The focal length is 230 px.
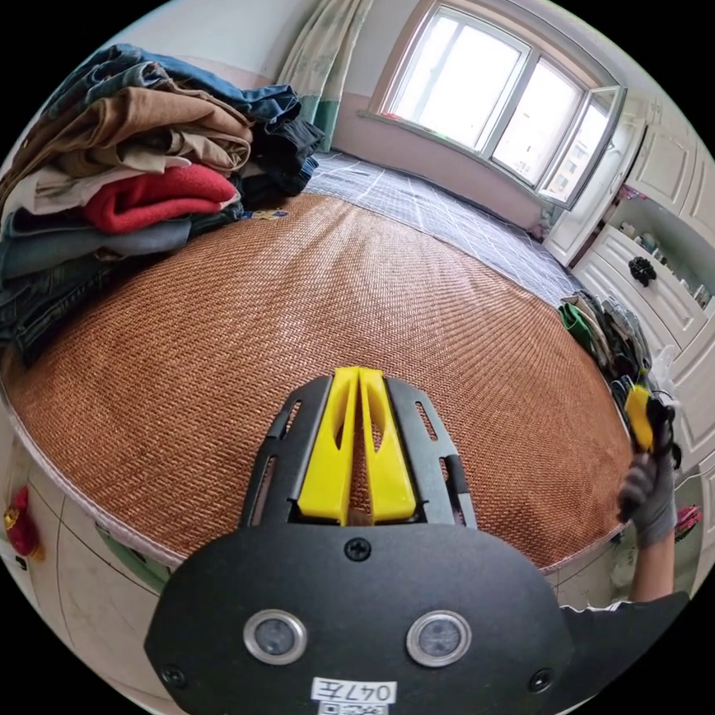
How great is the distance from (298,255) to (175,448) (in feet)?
2.58

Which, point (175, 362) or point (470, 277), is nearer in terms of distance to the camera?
point (175, 362)

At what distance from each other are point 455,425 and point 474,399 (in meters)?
0.14

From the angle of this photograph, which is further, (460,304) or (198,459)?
(460,304)

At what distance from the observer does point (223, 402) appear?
16.86 inches

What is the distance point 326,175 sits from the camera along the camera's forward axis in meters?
2.26

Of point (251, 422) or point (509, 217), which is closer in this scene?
point (251, 422)

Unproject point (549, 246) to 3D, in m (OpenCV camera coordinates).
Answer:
(4.548, -2.750, 4.044)

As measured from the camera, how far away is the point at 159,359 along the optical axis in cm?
41.7

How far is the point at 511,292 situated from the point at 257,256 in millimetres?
1756

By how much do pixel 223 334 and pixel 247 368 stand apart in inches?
4.72

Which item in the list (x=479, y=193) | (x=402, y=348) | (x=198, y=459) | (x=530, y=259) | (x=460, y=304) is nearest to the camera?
(x=198, y=459)

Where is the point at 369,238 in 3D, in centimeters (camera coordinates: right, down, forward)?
(6.6, -68.6, 124.6)

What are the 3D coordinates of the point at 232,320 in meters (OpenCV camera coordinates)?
(-0.329, -0.103, 0.562)

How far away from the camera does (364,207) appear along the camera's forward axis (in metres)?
1.62

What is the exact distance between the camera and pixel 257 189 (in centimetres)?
111.7

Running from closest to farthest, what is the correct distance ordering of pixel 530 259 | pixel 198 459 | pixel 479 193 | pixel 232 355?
pixel 198 459
pixel 232 355
pixel 530 259
pixel 479 193

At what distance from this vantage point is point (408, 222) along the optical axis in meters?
1.74

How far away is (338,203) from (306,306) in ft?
4.13

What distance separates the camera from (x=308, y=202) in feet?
4.43

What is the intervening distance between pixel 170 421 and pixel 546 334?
6.666ft

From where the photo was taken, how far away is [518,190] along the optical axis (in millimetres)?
3947

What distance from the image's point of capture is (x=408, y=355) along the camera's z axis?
71.2cm
